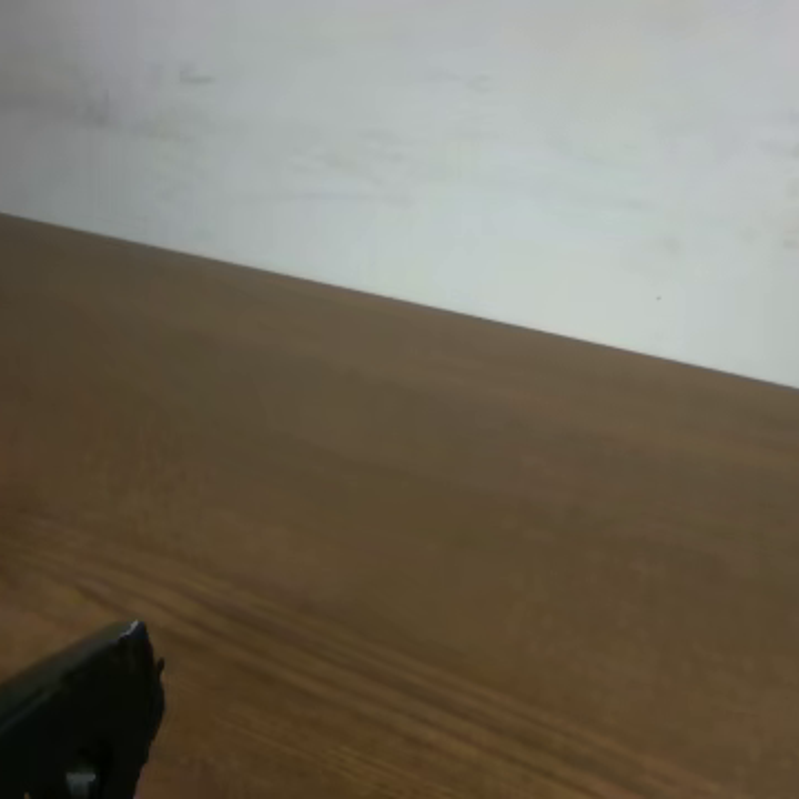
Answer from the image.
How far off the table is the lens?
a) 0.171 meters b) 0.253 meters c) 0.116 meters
b
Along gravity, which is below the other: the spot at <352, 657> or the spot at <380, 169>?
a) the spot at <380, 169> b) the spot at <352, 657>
b
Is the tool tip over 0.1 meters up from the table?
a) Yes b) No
a
